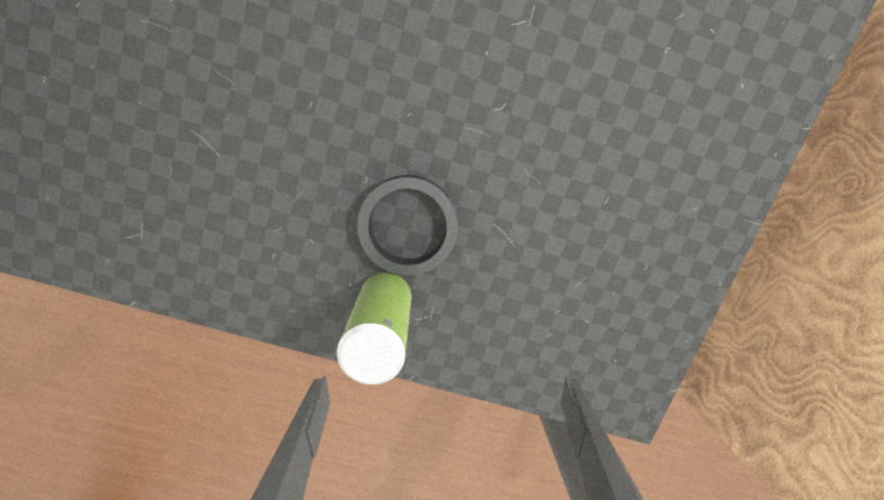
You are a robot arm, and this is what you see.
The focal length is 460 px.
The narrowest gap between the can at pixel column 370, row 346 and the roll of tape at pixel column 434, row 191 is 0.007 meters.
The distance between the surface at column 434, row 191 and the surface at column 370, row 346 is 0.160 meters.
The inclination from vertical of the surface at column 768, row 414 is 0°.
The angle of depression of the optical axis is 74°.
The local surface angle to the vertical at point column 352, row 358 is 90°.
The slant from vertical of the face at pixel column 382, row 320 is 1°.
